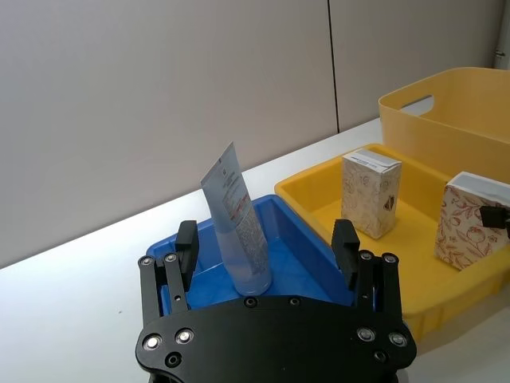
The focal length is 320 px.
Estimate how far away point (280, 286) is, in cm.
35.6
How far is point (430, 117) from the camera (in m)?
0.511
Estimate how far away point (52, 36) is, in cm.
38.7
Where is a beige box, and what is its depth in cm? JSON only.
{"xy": [370, 179], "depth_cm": 34.8}
